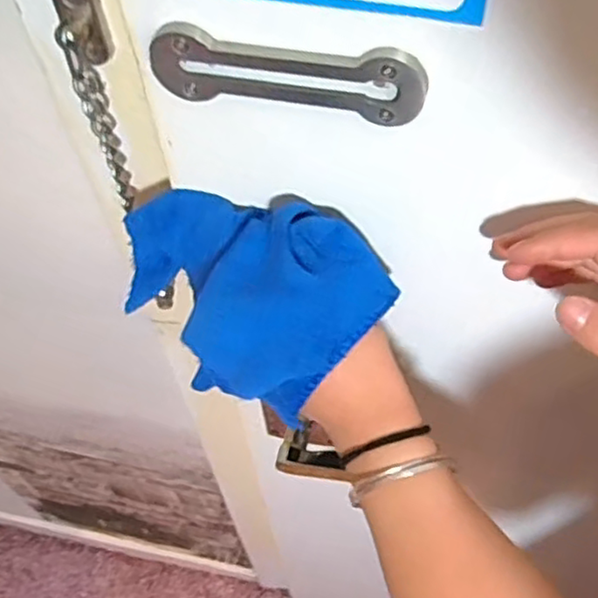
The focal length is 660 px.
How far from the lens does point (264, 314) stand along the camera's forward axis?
32.8 cm

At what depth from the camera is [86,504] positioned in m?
1.16

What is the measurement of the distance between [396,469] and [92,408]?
583 millimetres

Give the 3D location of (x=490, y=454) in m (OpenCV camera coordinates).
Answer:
(0.179, 0.147, 0.586)

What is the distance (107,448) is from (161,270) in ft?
1.84

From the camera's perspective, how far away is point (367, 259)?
0.36 m

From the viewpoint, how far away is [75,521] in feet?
4.12

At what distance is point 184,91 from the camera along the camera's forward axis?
34.0 cm

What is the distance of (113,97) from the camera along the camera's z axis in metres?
0.40

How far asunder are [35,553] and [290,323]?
1249mm

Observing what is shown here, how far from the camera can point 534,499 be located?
2.071ft

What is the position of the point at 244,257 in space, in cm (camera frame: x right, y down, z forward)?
(-2.6, -1.9, 35.0)

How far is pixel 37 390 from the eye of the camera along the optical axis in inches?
32.07

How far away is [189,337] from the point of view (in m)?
0.35

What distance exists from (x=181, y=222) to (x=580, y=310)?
23.0cm

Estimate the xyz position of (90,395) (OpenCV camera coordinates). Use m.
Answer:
(-0.236, 0.118, 0.789)
